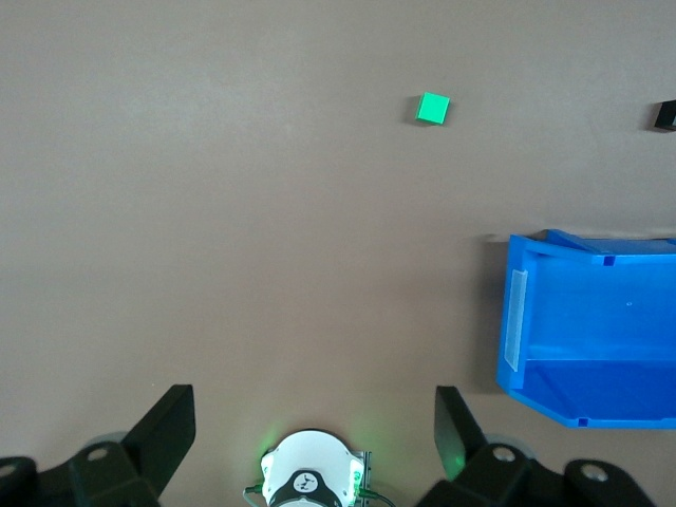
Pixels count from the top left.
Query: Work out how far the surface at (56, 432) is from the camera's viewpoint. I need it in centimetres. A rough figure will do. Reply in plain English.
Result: As far as I can tell, the surface at (56, 432) is 77 centimeters from the camera.
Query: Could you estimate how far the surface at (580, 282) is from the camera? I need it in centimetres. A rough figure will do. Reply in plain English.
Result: From where the picture was taken, the surface at (580, 282) is about 64 centimeters away.
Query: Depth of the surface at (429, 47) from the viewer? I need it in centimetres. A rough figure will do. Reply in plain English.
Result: The distance from the camera to the surface at (429, 47) comes out to 57 centimeters.
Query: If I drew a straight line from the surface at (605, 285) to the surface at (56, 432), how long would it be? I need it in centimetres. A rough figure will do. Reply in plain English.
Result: The surface at (605, 285) and the surface at (56, 432) sit about 101 centimeters from each other.
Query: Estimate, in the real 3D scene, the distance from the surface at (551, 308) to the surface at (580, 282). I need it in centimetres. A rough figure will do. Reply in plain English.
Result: The distance of the surface at (551, 308) from the surface at (580, 282) is about 6 centimeters.
